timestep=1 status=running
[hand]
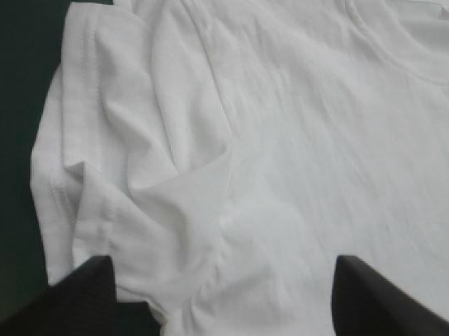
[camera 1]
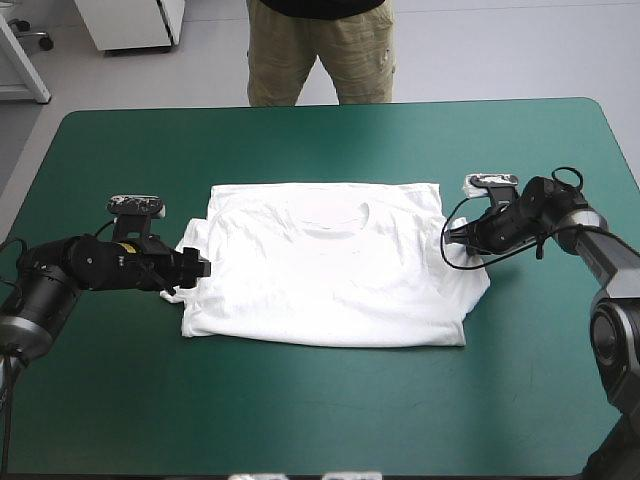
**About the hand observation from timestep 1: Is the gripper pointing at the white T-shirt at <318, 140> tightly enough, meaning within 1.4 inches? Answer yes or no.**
no

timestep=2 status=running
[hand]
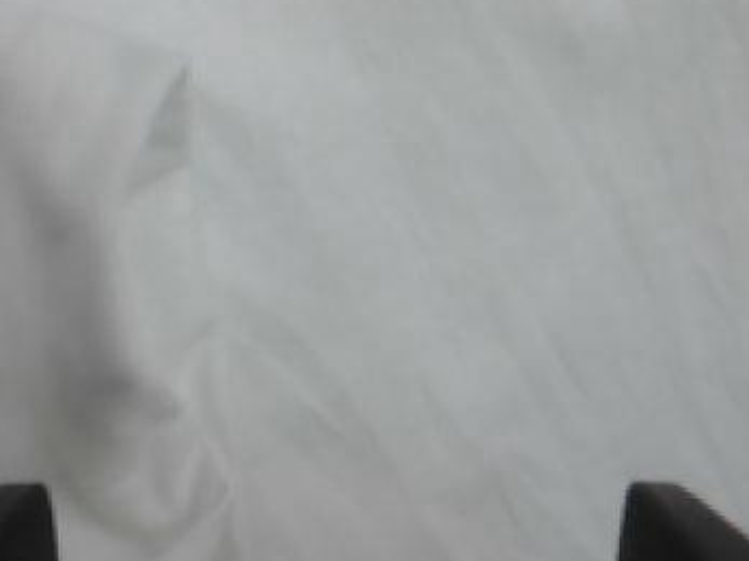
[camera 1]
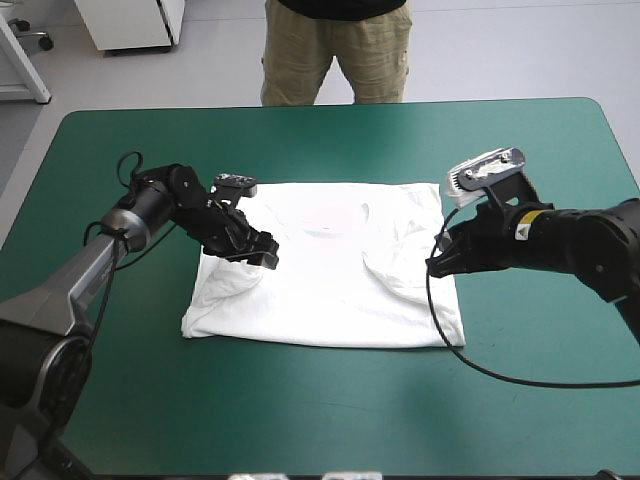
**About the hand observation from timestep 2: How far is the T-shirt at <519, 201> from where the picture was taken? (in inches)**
7.4

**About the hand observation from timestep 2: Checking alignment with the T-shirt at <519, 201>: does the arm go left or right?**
right

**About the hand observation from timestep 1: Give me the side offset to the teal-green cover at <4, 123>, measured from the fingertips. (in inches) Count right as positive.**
-4.8

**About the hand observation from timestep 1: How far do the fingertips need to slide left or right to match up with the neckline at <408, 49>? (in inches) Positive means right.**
4.9

